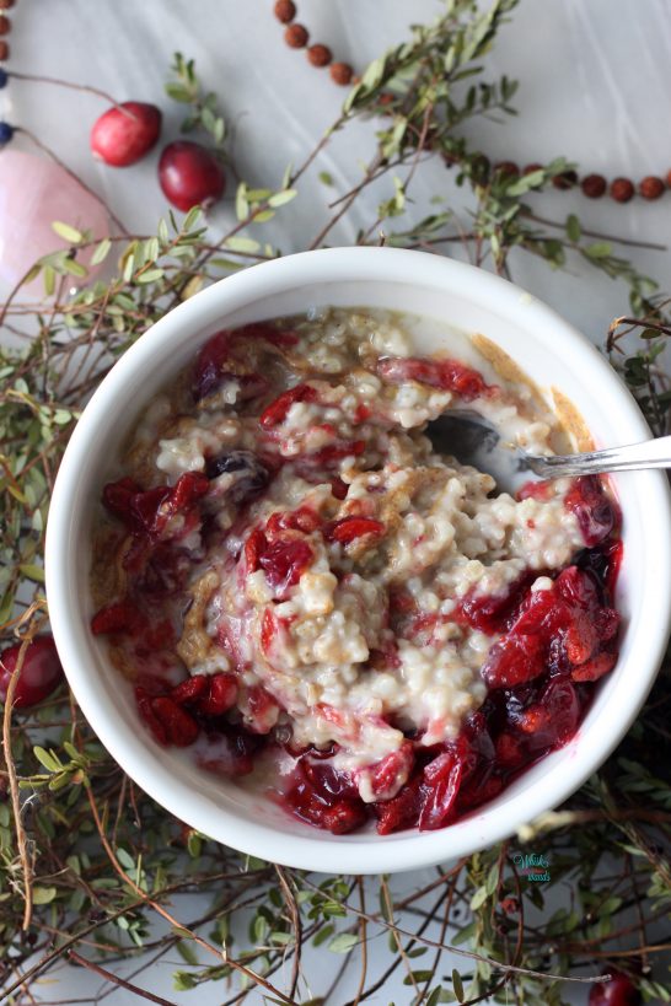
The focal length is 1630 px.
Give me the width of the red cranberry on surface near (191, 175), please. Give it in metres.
About 0.016 metres.
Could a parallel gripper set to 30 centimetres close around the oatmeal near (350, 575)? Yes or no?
Yes.
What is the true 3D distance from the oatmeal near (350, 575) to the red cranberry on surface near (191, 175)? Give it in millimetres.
About 126 millimetres.
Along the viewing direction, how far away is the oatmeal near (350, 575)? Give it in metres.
About 0.341 metres.
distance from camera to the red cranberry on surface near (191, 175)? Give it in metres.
About 0.409 metres.
